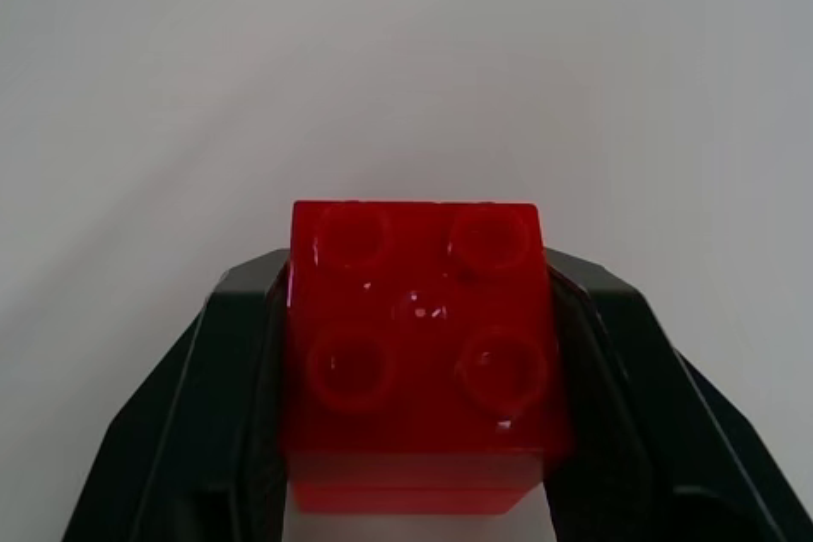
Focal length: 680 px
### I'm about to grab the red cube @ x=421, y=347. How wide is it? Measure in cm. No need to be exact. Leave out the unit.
3

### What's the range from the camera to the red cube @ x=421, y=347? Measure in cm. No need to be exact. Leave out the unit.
7

